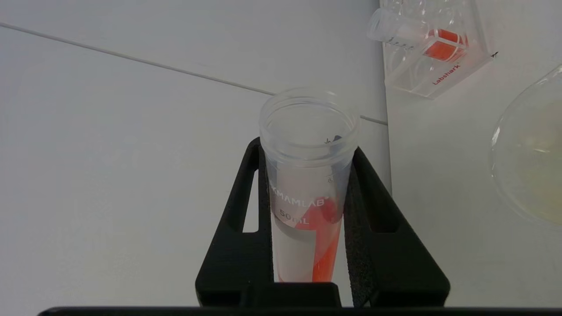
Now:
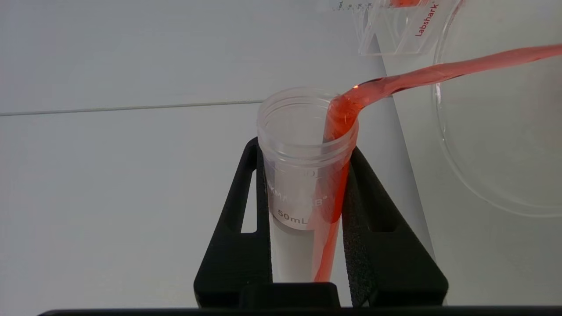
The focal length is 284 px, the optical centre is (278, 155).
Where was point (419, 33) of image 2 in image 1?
[436, 82]
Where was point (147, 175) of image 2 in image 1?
[155, 135]
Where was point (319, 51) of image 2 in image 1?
[335, 66]
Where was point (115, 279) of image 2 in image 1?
[105, 231]
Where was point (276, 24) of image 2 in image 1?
[303, 29]
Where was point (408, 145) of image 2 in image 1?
[393, 169]
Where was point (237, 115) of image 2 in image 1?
[253, 102]
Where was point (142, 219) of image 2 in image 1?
[143, 177]
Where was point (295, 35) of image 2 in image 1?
[317, 45]
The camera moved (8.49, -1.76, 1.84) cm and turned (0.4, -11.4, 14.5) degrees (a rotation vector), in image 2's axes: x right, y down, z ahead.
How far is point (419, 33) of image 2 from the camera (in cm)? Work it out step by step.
Same point in image 1: (436, 82)
Lens distortion: small
Without the rotation = (436, 82) rotated by (-0.4, 11.4, -14.5) degrees = (491, 24)
Disparity in x = 491 - 419 = 72 px
Pixels from centre = 491 - 278 = 213 px
Depth = (focal length * move right - pixels from centre * move ahead) / disparity = (284 * 8.49 - 213 * 1.84) / 72 = (2411.16 - 391.92) / 72 = 2019.24 / 72 = 28.0 cm
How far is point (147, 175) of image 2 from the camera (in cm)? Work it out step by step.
Same point in image 1: (155, 135)
Lens distortion: small
Without the rotation = (155, 135) rotated by (-0.4, 11.4, -14.5) degrees = (216, 161)
Disparity in x = 216 - 147 = 69 px
Pixels from centre = 216 - 278 = -62 px
Depth = (focal length * move right - pixels from centre * move ahead) / disparity = (284 * 8.49 - (-62) * 1.84) / 69 = (2411.16 - (-114.08)) / 69 = 2525.24 / 69 = 36.6 cm
